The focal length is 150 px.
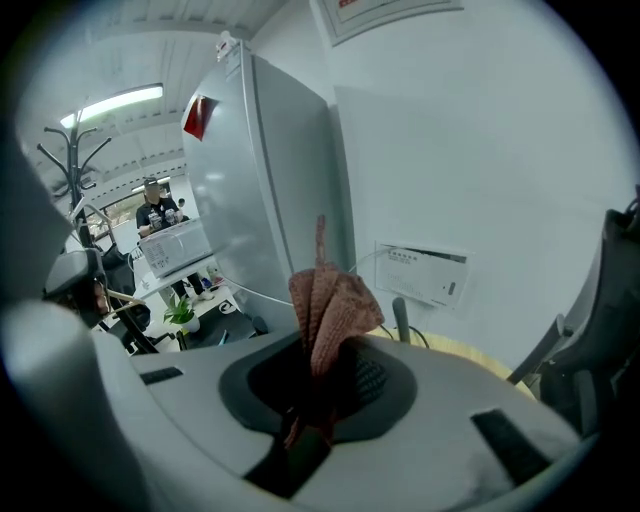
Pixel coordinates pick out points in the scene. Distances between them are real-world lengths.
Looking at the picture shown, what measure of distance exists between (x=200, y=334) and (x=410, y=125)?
4.006 feet

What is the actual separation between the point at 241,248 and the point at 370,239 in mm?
478

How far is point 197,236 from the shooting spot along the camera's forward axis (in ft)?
2.52

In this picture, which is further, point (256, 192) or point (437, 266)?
point (437, 266)

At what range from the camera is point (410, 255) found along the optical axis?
0.47m

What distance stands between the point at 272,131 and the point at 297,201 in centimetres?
22.8

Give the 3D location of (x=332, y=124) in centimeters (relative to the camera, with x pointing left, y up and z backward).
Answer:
(-6.1, 65.6, -62.9)

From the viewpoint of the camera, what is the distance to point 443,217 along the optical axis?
1.196 feet

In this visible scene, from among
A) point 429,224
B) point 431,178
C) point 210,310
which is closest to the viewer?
point 431,178

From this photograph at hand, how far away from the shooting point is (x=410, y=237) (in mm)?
457

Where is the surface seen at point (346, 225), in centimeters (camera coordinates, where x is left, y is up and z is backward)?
(-15.9, 17.1, -90.5)

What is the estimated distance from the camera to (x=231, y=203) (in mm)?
427

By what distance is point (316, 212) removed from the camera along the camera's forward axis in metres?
0.60

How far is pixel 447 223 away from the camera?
0.36m

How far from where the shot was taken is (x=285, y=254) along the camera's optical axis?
0.46 meters

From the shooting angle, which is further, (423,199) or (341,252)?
(341,252)

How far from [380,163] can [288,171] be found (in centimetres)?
29.2
